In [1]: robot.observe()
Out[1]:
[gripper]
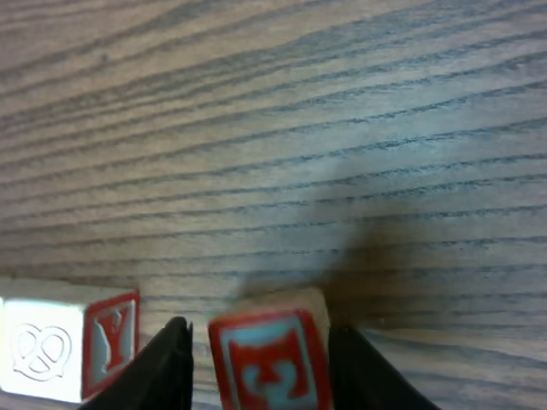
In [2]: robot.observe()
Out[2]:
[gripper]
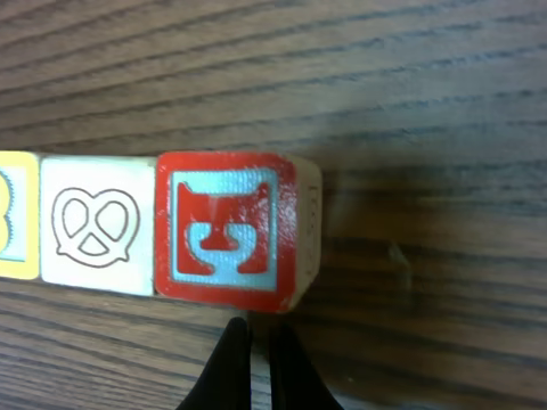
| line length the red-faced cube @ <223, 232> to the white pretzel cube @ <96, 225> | 1.2 inches. |
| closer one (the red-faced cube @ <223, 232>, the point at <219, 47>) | The red-faced cube @ <223, 232>. |
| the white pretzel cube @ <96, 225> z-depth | 3.1 inches. |
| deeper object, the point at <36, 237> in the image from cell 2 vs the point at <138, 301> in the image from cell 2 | The point at <138, 301> in the image from cell 2. |
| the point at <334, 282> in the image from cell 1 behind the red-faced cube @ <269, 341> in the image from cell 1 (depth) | 1.6 inches. |
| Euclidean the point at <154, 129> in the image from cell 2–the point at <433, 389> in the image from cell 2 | 4.0 inches. |
